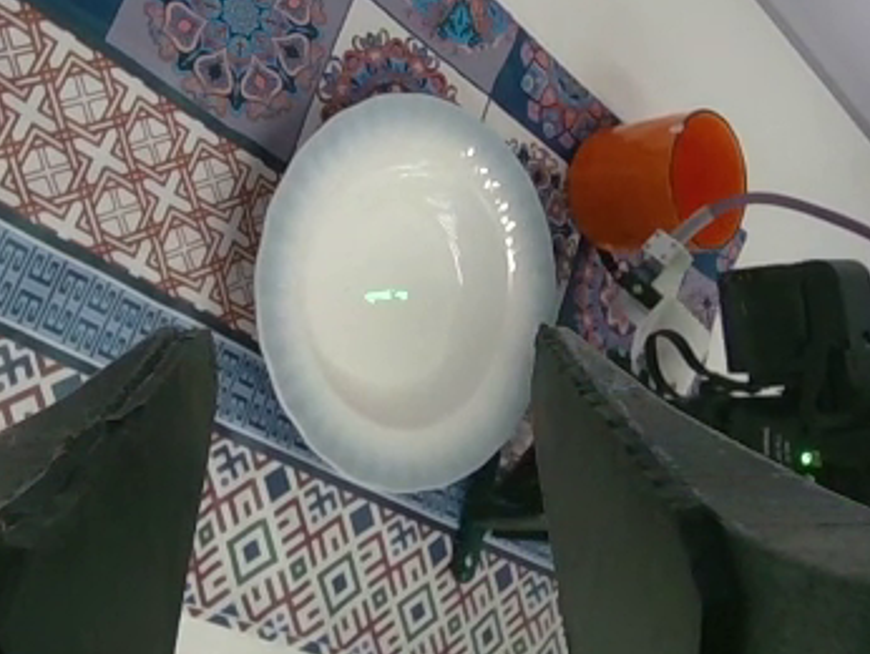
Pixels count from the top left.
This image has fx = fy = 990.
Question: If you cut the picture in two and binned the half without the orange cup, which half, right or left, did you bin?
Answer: left

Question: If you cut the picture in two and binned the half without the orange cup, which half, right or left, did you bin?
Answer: left

